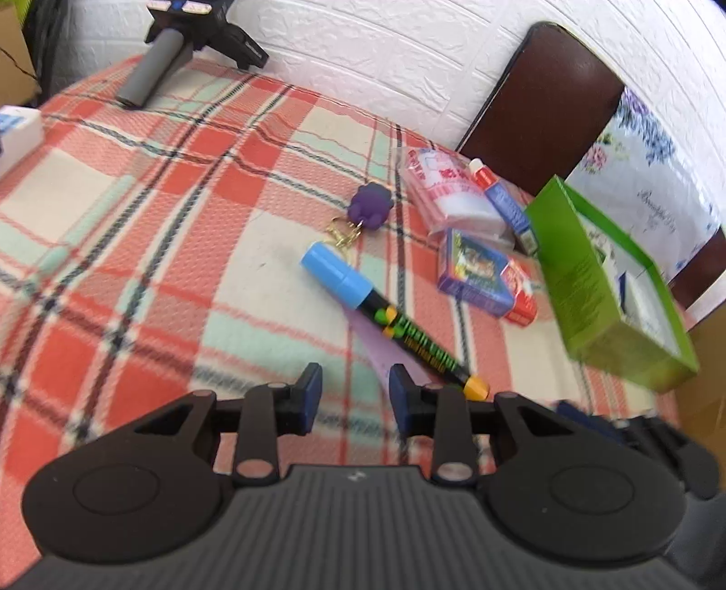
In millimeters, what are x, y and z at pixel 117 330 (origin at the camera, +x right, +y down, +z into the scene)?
(-116, 16, 133)

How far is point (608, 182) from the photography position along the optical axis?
42.2 centimetres

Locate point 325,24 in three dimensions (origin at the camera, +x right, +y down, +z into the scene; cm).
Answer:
(-4.1, -35.3, 33.1)

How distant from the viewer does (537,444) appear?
64 millimetres

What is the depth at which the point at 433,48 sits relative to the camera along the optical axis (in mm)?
345

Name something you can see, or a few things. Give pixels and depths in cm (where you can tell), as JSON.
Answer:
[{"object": "blue cap", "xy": [337, 275], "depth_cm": 18.3}, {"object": "purple keychain", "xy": [370, 207], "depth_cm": 23.8}, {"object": "white box", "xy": [17, 132]}, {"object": "pink-white packet", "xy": [448, 194], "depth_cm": 27.8}, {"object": "green box", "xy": [590, 290], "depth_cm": 24.0}, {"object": "blue-red card box", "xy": [483, 279], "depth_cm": 24.0}]

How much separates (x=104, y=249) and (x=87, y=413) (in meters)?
0.097

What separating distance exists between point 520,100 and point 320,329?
42.0 centimetres

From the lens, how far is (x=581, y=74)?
310 millimetres

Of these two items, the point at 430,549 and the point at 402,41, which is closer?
the point at 430,549

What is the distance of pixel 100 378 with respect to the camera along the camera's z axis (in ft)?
0.381

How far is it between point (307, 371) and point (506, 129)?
1.467 feet

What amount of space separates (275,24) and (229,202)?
0.321 meters

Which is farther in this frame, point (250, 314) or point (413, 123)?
point (413, 123)

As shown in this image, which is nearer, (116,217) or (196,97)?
(116,217)

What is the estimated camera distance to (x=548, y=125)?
15.05 inches

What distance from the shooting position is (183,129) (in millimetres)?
238

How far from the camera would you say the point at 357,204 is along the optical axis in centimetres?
23.8
